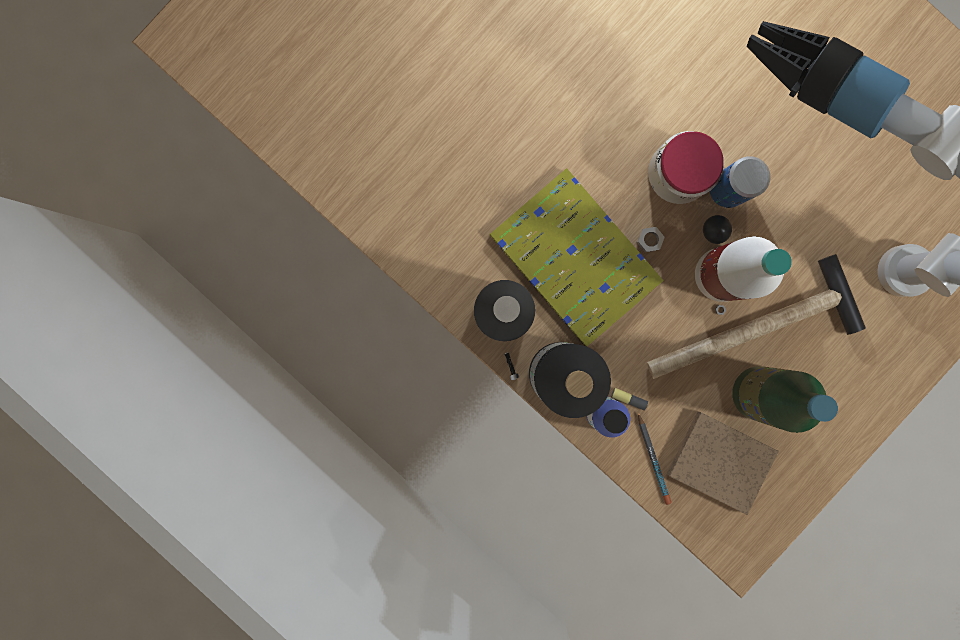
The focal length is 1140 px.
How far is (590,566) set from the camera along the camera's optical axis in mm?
2306

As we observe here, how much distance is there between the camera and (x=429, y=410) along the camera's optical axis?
2308mm

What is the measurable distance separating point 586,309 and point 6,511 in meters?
1.384

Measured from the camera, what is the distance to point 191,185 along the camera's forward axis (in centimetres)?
231.1

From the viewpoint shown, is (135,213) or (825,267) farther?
(135,213)

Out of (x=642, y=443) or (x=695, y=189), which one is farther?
(x=642, y=443)

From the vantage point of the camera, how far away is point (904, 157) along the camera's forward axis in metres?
1.595

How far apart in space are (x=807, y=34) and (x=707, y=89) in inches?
12.67

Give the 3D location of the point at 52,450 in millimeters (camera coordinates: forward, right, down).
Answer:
(1035, -388, 118)

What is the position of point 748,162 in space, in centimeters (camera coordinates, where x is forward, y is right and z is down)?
(146.0, 34.4, -20.2)

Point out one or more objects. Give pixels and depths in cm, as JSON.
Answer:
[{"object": "can", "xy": [741, 182], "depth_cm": 146.0}, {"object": "jar", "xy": [686, 167], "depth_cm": 149.0}]

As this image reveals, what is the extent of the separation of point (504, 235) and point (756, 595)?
112.3 cm

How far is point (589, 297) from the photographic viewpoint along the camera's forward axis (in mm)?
1576

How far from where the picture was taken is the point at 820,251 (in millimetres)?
1594

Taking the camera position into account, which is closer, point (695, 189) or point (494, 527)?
point (695, 189)

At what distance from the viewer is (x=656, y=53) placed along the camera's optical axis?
1596 millimetres

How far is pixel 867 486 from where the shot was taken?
2307mm

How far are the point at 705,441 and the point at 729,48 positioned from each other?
549 mm
